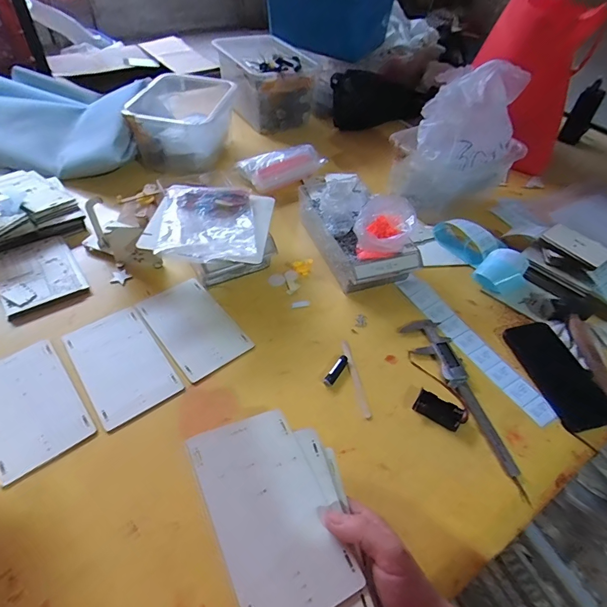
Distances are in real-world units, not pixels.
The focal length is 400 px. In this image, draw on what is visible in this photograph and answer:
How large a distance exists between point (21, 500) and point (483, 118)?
2.852 ft

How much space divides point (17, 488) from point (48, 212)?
458 millimetres

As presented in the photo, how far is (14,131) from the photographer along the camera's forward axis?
0.852 meters

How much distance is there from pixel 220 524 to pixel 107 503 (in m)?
0.170

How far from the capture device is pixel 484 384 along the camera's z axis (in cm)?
54.7

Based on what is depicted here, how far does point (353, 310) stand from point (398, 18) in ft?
3.401

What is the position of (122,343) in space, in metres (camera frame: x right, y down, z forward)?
(-0.250, 0.055, 0.547)

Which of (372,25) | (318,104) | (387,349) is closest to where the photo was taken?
(387,349)

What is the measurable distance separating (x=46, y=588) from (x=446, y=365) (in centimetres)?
50.5

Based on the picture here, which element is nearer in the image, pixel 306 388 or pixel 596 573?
pixel 306 388

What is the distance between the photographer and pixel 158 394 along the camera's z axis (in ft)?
1.641

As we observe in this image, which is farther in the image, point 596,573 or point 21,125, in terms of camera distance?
point 21,125

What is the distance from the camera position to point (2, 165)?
821 millimetres

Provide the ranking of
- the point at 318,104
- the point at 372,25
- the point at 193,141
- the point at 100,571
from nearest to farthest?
the point at 100,571, the point at 193,141, the point at 372,25, the point at 318,104

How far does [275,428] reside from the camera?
0.398m

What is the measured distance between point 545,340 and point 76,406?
2.158 feet

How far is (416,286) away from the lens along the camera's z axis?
25.33 inches

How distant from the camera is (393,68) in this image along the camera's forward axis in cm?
125.3

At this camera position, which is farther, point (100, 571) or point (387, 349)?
point (387, 349)

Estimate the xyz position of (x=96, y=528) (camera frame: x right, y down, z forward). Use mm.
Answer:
(-208, 226, 398)

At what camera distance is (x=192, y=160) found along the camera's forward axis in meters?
0.840

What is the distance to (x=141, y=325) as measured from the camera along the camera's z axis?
0.568 meters

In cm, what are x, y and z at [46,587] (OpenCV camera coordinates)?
(-23.6, 26.0, 36.4)
